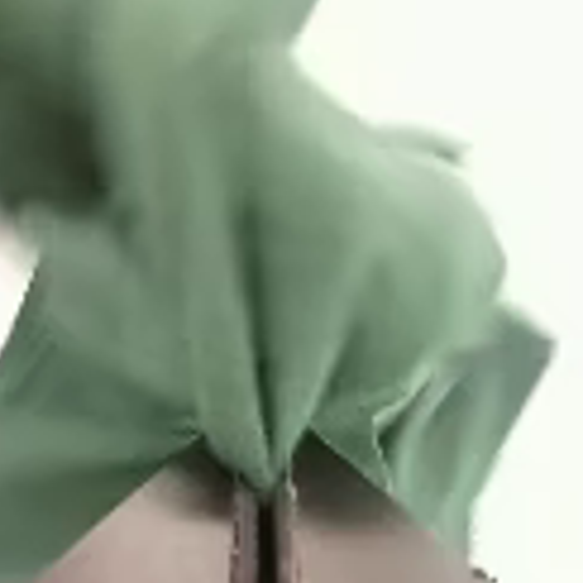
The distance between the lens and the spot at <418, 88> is 47.9 cm.
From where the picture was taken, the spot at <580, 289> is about 50.9 cm away.
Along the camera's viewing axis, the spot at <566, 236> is 50.7 cm out.
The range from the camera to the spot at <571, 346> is 50.7 cm.
